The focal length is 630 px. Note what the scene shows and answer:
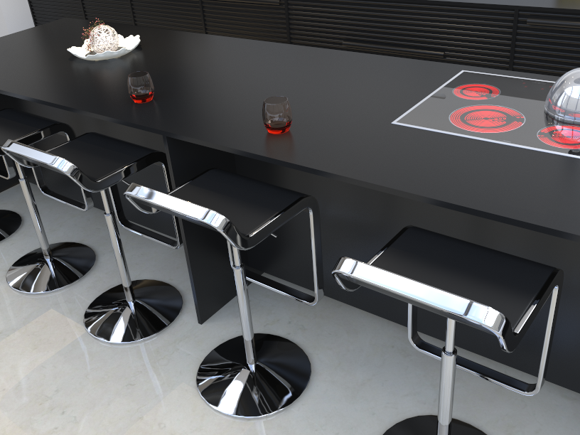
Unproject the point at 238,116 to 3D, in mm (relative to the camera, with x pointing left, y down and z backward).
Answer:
(180, -350, -2186)

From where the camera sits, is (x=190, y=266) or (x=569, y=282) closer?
(x=569, y=282)

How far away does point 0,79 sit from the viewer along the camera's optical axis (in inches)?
110

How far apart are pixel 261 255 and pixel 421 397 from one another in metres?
0.87

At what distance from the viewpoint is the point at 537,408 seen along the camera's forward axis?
6.87 ft

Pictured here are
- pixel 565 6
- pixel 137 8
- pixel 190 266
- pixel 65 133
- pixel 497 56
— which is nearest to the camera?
pixel 190 266

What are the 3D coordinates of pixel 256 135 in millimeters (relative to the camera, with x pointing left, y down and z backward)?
(110, -266, -2037)

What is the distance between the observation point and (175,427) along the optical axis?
2122 millimetres

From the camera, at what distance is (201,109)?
7.46ft

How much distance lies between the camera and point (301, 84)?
7.94ft

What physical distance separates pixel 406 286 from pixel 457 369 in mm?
1080

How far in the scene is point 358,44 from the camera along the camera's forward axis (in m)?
3.80

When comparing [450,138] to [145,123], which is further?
[145,123]

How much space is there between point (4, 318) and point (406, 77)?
1957 millimetres

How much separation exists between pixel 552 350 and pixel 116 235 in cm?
161

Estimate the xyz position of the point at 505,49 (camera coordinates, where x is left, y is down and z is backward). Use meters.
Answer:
(-1.12, -0.88, -3.31)

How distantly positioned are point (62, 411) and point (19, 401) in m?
0.19

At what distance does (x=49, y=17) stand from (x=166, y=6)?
1569 millimetres

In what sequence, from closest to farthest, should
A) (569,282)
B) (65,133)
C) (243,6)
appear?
(569,282) < (65,133) < (243,6)

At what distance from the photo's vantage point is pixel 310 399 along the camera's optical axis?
219 cm

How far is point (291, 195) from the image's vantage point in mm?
1909

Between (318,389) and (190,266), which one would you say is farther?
(190,266)

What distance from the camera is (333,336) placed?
245 centimetres
